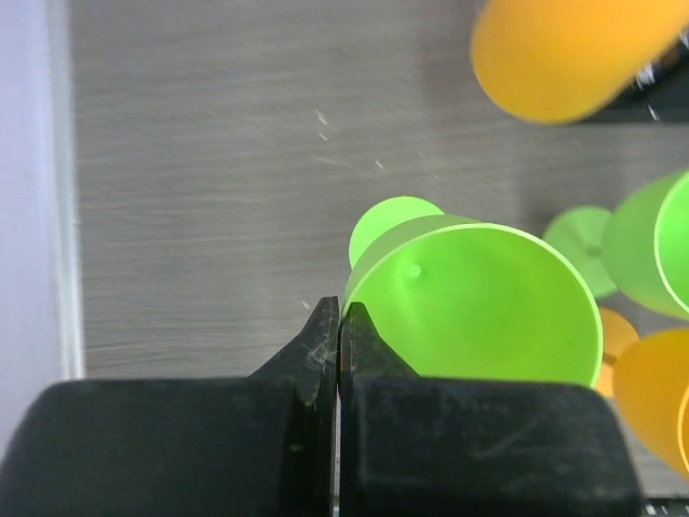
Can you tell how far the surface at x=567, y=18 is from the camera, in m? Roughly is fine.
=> 0.16 m.
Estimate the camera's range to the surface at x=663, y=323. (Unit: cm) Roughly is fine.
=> 34 cm.
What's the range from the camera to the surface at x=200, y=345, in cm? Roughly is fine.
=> 39 cm.
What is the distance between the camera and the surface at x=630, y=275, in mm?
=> 211 mm.
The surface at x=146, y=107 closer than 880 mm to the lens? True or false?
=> True.
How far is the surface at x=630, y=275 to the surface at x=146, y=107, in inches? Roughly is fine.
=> 16 in.
